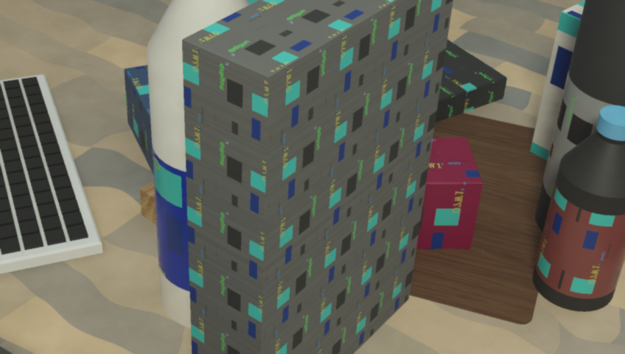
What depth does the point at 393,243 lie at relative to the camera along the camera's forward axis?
74.3 centimetres

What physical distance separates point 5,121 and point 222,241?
463mm

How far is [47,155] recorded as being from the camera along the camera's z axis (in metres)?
0.93

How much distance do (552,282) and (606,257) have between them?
0.05 meters

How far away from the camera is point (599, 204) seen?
29.68 inches

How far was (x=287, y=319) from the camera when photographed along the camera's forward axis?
2.111 ft

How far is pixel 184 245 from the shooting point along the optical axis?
731 millimetres

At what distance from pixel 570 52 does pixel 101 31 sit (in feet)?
1.84

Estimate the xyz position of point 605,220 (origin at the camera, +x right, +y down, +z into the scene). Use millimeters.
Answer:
(229, 34, 761)

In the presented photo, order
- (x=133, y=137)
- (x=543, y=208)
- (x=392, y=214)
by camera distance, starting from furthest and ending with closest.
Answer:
(x=133, y=137)
(x=543, y=208)
(x=392, y=214)

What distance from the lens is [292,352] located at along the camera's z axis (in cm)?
67.1

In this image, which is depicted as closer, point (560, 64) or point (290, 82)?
point (290, 82)

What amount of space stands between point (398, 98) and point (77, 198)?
36.8 centimetres

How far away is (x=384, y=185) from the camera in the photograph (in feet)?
2.25

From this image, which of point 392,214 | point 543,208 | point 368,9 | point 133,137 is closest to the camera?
point 368,9

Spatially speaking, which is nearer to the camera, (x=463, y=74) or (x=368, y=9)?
(x=368, y=9)

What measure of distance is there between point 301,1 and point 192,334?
244mm

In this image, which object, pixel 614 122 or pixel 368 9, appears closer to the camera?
pixel 368 9

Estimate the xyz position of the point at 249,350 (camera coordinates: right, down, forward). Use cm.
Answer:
(-4.1, 11.4, 63.8)

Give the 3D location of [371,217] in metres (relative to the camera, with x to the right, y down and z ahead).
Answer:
(0.042, 0.029, 0.690)

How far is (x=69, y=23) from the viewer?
3.892 feet

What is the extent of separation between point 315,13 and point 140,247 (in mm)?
361

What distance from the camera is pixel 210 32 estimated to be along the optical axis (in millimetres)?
546
